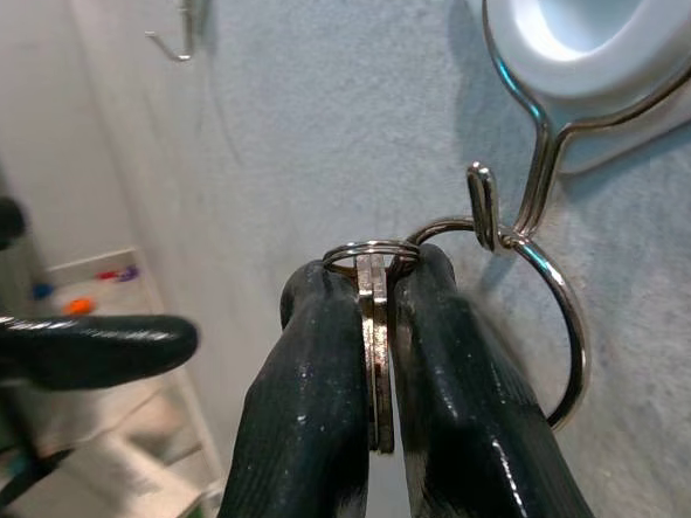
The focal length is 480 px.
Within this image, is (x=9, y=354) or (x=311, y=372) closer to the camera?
(x=311, y=372)

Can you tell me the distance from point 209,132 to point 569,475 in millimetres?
270

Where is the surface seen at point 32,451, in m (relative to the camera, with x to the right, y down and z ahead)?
(-0.611, 0.376, 0.921)

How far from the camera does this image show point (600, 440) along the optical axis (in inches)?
3.28

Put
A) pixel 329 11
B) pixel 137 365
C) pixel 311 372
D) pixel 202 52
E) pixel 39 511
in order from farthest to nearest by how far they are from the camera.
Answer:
pixel 39 511, pixel 202 52, pixel 137 365, pixel 329 11, pixel 311 372

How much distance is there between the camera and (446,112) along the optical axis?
96mm

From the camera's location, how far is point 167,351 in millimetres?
161

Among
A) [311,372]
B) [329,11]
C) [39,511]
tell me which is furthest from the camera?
[39,511]

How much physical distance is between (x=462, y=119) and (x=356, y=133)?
0.144 feet

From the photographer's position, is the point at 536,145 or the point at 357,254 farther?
the point at 357,254

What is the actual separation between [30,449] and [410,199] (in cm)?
109.4

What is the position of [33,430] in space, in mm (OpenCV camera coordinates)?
(-606, 333, 916)

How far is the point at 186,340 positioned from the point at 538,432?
0.129 metres

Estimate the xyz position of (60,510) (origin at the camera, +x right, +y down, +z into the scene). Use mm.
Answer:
(-498, 439, 824)

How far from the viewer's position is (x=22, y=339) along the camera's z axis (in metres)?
0.167

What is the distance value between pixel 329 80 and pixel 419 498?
0.366 ft

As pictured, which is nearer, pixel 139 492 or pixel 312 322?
pixel 312 322

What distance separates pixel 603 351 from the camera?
0.257 feet

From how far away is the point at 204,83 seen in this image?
0.271 meters

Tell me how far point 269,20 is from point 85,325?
0.124 meters

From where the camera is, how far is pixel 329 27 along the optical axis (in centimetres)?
12.9

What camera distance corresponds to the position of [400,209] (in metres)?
0.114

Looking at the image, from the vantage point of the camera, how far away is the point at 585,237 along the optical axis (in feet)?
0.252
